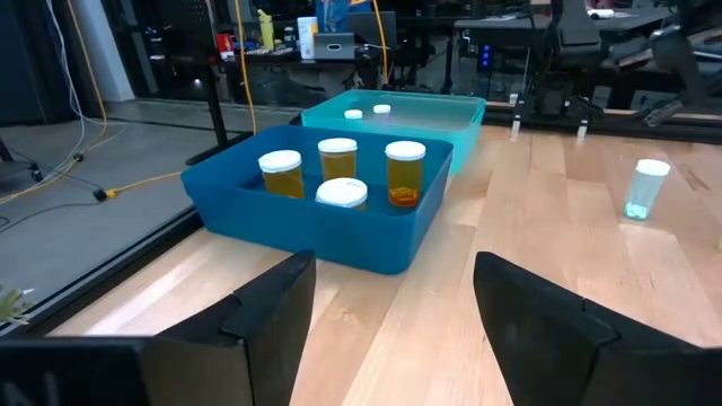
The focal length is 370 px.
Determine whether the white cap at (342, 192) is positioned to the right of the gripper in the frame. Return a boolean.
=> False
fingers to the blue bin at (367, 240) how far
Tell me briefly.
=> The gap is 20cm.
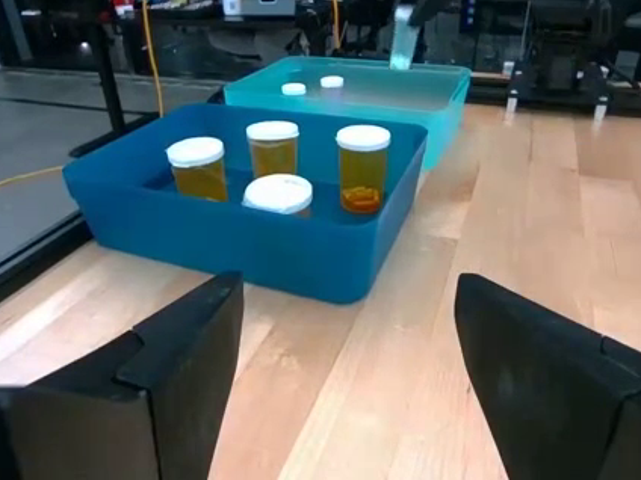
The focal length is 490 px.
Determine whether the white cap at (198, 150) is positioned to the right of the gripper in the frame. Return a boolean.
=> False
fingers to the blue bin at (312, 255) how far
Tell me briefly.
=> The gap is 20cm.
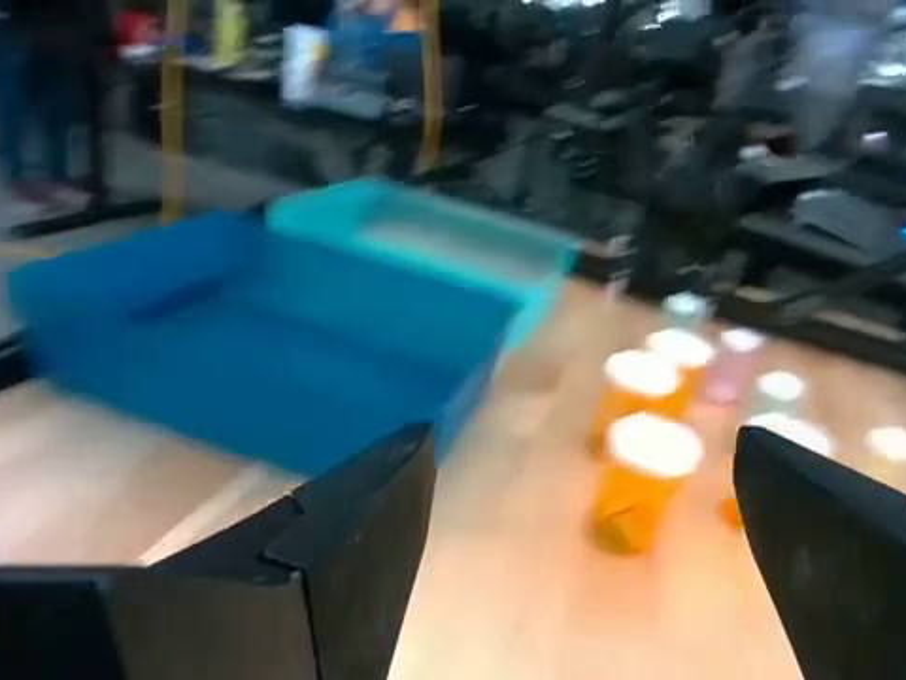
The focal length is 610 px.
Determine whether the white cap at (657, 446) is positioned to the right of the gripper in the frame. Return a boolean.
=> True
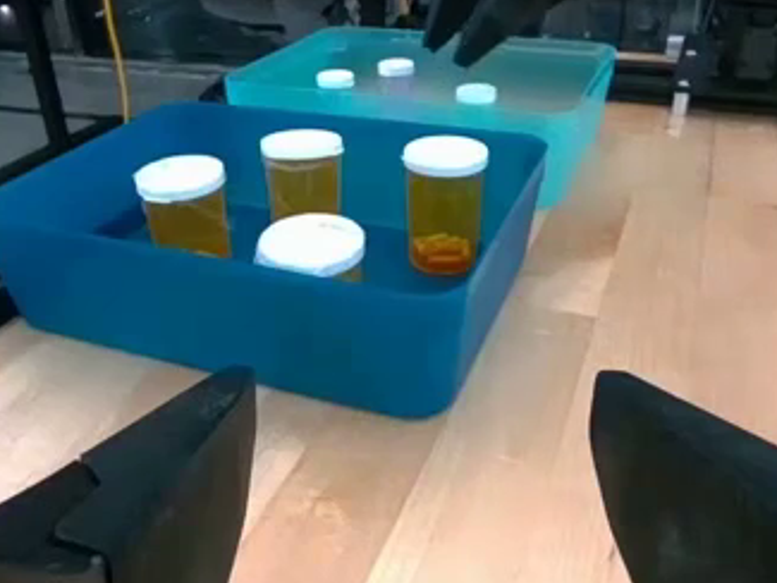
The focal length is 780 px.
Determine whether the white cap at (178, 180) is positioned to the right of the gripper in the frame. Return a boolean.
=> False
